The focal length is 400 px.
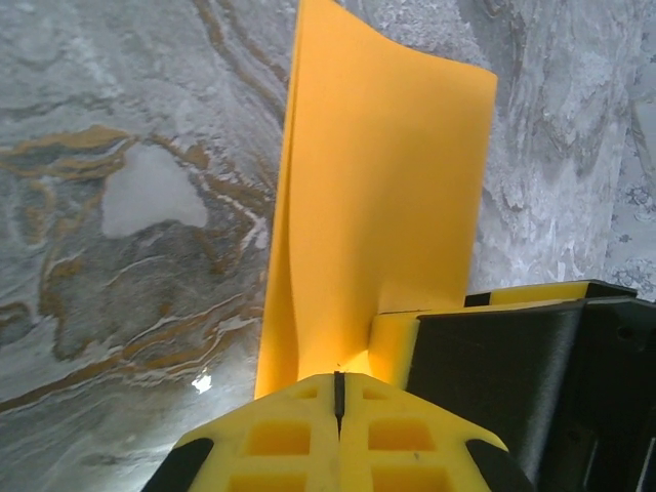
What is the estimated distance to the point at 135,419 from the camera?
0.085 m

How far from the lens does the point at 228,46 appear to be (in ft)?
0.283

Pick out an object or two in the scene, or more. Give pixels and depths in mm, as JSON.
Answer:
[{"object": "sheet", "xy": [379, 185], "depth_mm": 129}]

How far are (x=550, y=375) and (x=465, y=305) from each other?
101 millimetres

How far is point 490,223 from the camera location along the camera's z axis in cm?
21.3

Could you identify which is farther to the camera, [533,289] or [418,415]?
[533,289]

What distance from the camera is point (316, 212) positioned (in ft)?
0.370

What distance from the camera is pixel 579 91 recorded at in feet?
0.994

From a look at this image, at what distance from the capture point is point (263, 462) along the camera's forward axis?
58mm

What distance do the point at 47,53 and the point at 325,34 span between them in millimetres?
66

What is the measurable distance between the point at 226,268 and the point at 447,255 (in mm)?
100

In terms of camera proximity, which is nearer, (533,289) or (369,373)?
(369,373)

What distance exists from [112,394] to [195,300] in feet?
0.080

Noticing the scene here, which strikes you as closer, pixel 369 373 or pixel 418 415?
pixel 418 415

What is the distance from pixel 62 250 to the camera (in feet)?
0.228

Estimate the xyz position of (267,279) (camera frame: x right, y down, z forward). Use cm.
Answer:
(-1.7, 0.9, 10.5)

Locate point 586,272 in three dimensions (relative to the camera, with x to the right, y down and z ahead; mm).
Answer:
(282, 28, 443)

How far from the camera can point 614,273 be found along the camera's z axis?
54.0cm
